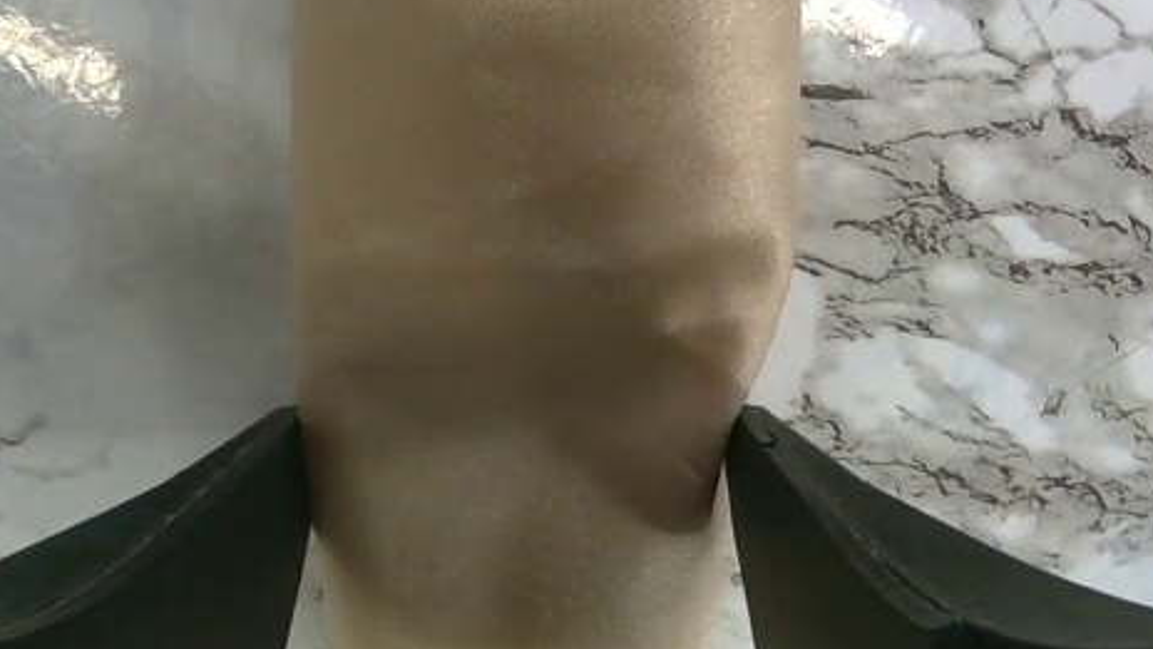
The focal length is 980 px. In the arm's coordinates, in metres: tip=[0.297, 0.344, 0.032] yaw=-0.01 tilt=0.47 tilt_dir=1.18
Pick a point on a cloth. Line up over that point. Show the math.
Cloth: pixel (547, 60)
Spot straight below the gripper: (518, 432)
Offset right in the picture ≈ 0.001 m
Offset up in the picture ≈ 0.061 m
Picture right, in the arm's axes = (cos(yaw), sin(yaw)) = (cos(-0.01), sin(-0.01)) = (1.000, -0.010)
Picture up, in the arm's axes = (-sin(yaw), cos(yaw)) = (0.010, 1.000)
Move = offset right * picture right + offset up * picture up = 0.001 * (1.000, -0.010) + 0.061 * (0.010, 1.000) = (0.002, 0.061) m
Goal = tip + move = (0.297, 0.344) + (0.002, 0.061) = (0.299, 0.405) m
Length of the move = sqrt(0.002^2 + 0.061^2) = 0.061 m
Lined up before moving (within 0.02 m)? 0.061 >= 0.02, so no
